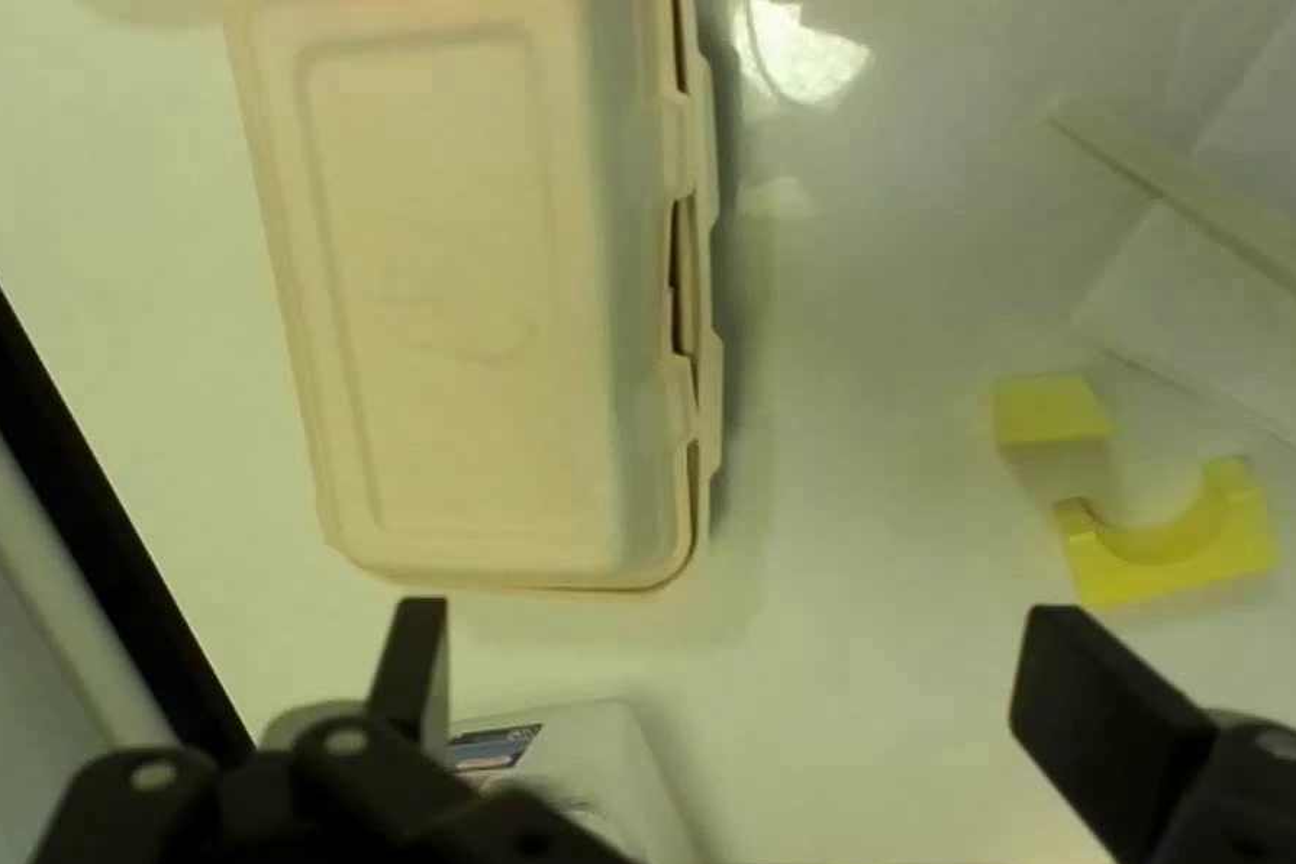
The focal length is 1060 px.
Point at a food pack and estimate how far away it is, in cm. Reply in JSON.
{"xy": [467, 290], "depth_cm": 33.1}
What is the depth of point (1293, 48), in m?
0.318
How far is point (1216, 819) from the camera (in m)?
0.095
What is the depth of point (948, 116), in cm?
35.0
